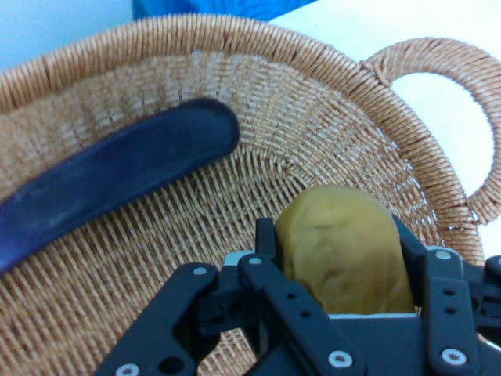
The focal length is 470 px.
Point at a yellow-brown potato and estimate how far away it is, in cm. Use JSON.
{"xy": [344, 251], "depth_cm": 15.2}
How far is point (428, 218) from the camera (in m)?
0.275
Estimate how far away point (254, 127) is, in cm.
31.1
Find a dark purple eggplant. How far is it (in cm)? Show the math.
Position in the image: (118, 176)
Edges: (91, 146), (123, 205)
Size in pixels = √((123 − 91)² + (205 − 146)²) = 67 px
Physical size ≈ 3.5 cm
Distance from the camera = focal length × physical size ÷ size in pixels = 470 × 3.5 ÷ 67 = 24.6 cm
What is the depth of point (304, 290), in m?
0.118
